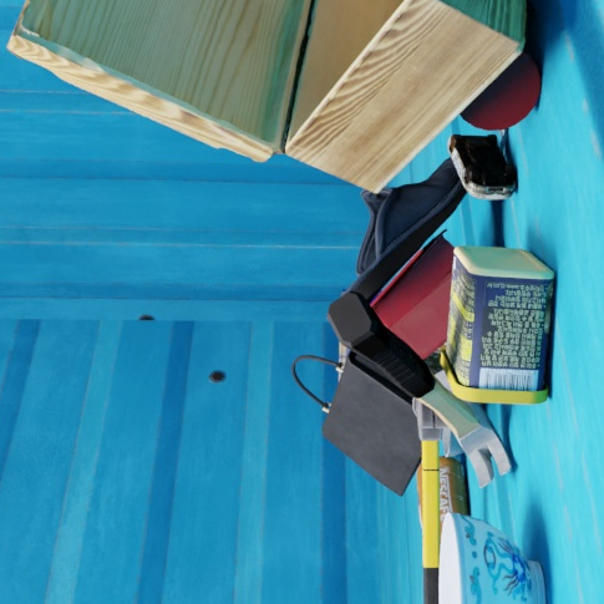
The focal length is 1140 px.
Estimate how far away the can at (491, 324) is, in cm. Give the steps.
Opposite edges: (499, 247), (500, 404)
True size ≈ 12.9 cm
Size in pixels = √((500 - 499)² + (404 - 247)²) = 157 px
Depth = focal length · true size / size in pixels = 1140 · 12.9 / 157 = 93.7 cm
